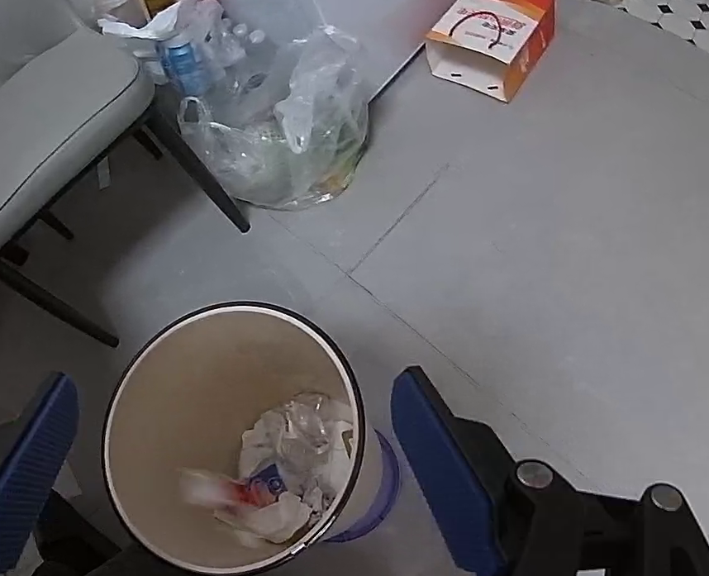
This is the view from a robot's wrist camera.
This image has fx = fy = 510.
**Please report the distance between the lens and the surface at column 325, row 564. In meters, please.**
0.701

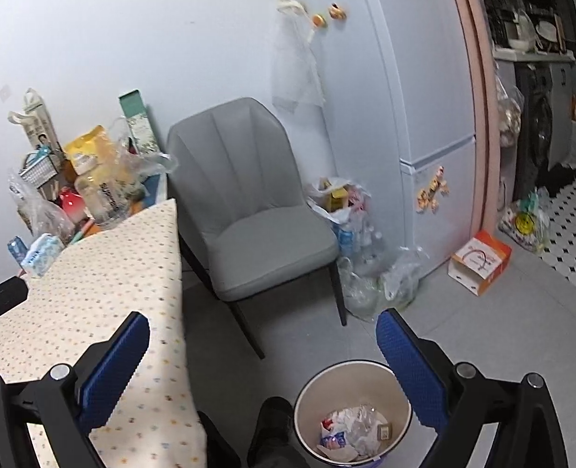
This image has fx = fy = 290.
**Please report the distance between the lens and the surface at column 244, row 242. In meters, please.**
1.028

